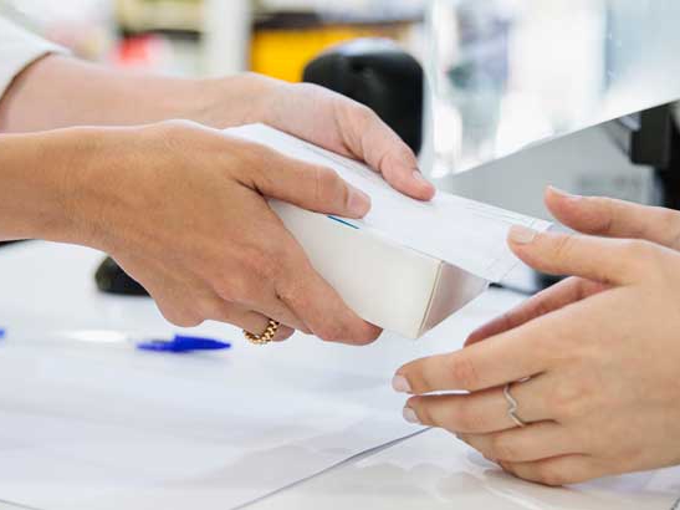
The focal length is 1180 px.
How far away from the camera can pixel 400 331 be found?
0.72 m

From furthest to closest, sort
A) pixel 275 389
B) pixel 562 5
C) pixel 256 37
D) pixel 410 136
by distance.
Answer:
pixel 256 37, pixel 410 136, pixel 562 5, pixel 275 389

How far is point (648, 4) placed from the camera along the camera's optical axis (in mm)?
1202

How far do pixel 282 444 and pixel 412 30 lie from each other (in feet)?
10.2

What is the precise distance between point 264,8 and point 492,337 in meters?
3.53

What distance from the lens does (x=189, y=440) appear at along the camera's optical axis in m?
0.74

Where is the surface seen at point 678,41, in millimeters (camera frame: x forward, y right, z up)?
(1302, 377, 238)

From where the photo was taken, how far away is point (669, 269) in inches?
25.3

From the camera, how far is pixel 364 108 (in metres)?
0.95

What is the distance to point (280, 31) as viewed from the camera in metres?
3.97

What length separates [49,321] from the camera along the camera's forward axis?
105cm

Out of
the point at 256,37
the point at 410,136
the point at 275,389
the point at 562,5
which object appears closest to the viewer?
the point at 275,389

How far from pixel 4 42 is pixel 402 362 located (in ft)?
1.88

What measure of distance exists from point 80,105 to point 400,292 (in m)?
0.61

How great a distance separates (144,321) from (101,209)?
33 cm

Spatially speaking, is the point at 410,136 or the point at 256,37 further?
the point at 256,37

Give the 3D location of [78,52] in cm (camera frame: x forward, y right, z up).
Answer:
(381, -83, 65)

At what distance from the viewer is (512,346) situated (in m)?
0.65

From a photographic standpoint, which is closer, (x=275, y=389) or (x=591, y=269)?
(x=591, y=269)

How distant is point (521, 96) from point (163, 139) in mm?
521

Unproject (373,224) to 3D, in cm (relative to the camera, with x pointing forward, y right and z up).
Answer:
(73, 2, 2)

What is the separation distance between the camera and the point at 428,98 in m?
1.43

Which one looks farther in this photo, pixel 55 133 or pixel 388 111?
pixel 388 111
